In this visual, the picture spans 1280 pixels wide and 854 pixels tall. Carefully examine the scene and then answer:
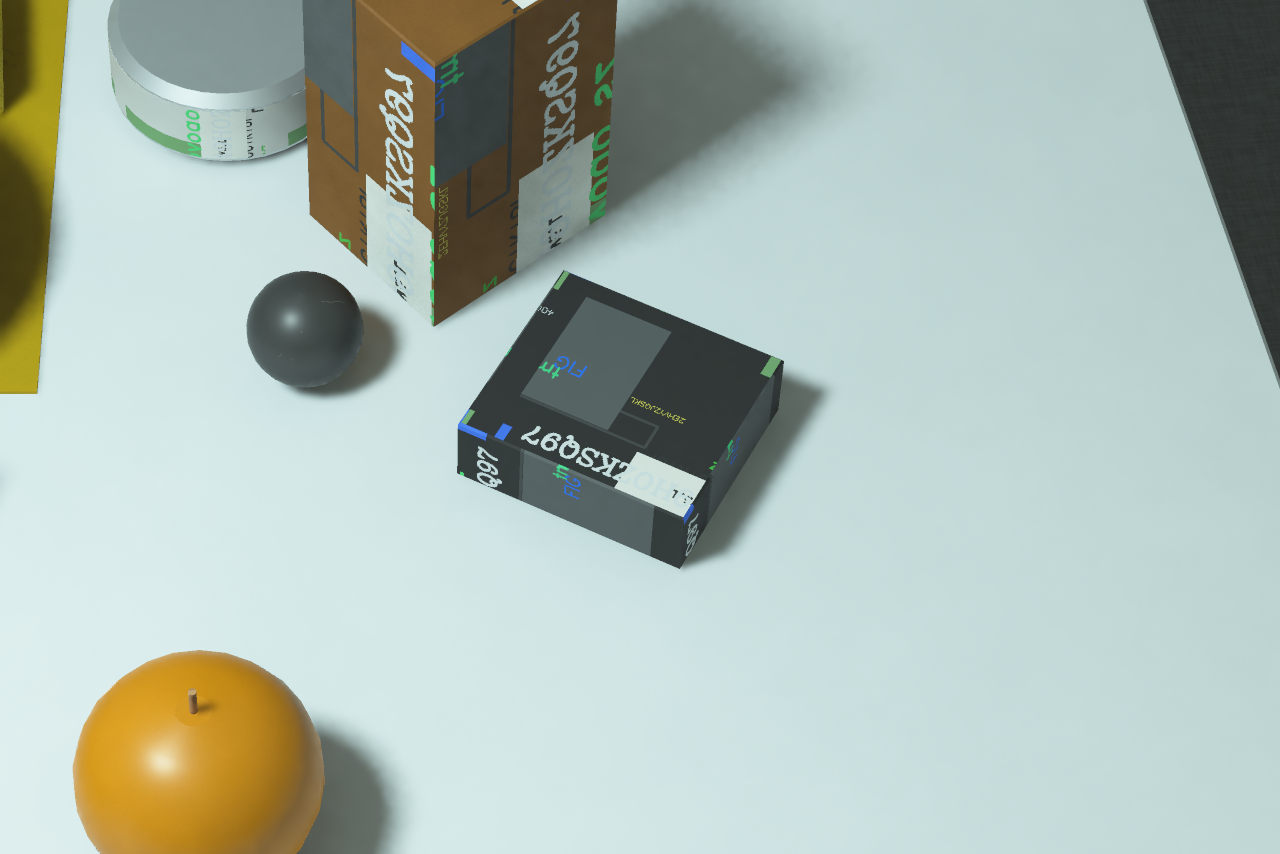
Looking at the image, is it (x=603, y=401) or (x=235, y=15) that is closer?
(x=603, y=401)

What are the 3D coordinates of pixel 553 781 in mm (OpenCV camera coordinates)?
(-28, 113, 1217)

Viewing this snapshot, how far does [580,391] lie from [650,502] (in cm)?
5.1

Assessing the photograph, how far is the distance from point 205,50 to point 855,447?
27.4 cm

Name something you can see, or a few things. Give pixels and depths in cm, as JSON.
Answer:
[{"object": "ball", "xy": [304, 329], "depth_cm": 128.2}]

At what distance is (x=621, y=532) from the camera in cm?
127.1

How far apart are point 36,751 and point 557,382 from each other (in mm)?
213

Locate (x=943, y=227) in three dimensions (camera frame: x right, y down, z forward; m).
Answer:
(0.109, -0.072, 1.370)

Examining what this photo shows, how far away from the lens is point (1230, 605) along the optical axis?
1272mm

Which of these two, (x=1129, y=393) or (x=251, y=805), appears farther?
(x=1129, y=393)

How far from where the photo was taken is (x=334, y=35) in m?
1.269

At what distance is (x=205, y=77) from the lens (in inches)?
53.19

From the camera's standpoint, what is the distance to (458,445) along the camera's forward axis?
50.32 inches

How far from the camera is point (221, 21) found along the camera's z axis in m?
1.368

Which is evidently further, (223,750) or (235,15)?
(235,15)

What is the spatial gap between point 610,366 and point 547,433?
36mm

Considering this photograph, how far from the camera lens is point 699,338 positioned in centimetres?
129.6

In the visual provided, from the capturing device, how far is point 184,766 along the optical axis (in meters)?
1.135
